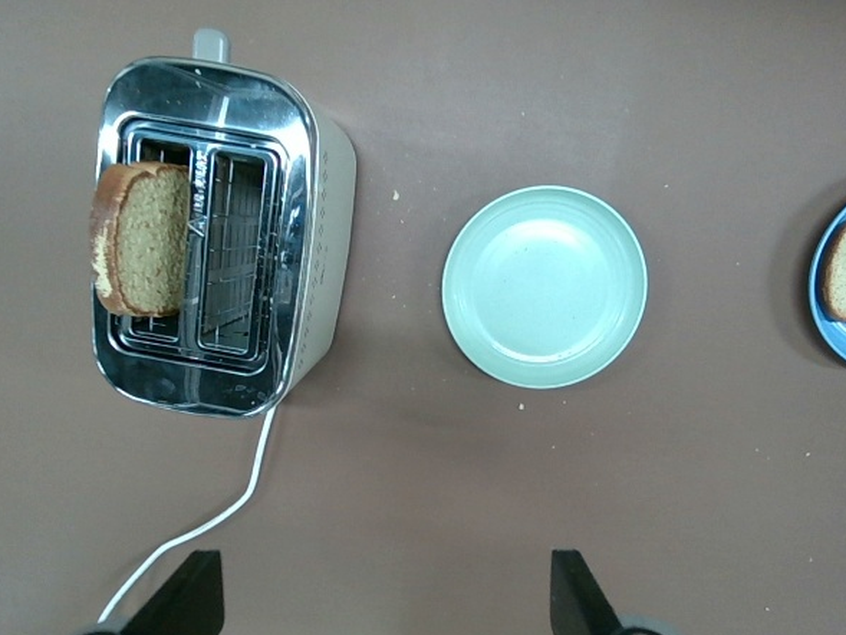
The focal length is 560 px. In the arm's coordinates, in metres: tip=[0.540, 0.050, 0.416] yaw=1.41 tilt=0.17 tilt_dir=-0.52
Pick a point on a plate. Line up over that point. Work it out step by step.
Plate: pixel (545, 269)
Where the gripper would land: (438, 310)
Gap right in the image: about 0.107 m
Gap up in the image: about 0.041 m
Image right, in the arm's axes = (cos(yaw), sin(yaw)) = (cos(1.41), sin(1.41)) = (0.160, 0.987)
Image up, in the arm's axes = (-sin(yaw), cos(yaw)) = (-0.987, 0.160)
Move = gap right * image right + gap up * image up = 0.107 * (0.160, 0.987) + 0.041 * (-0.987, 0.160) = (-0.023, 0.112) m
New position = tip + move = (0.540, 0.050) + (-0.023, 0.112) = (0.517, 0.162) m
Distance to move = sqrt((-0.023)^2 + 0.112^2) = 0.114 m
Lined up before the move (within 0.02 m)? 0.114 >= 0.02, so no
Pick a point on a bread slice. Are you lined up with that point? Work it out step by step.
Bread slice: pixel (140, 209)
Where the gripper would land: (438, 310)
Gap right in the image: about -0.185 m
Gap up in the image: about 0.105 m
Image right, in the arm's axes = (cos(yaw), sin(yaw)) = (cos(1.41), sin(1.41)) = (0.160, 0.987)
Image up, in the arm's axes = (-sin(yaw), cos(yaw)) = (-0.987, 0.160)
Move = gap right * image right + gap up * image up = -0.185 * (0.160, 0.987) + 0.105 * (-0.987, 0.160) = (-0.133, -0.166) m
New position = tip + move = (0.540, 0.050) + (-0.133, -0.166) = (0.407, -0.116) m
Distance to move = sqrt((-0.133)^2 + (-0.166)^2) = 0.213 m
Lined up (within 0.02 m)? 0.213 >= 0.02, so no
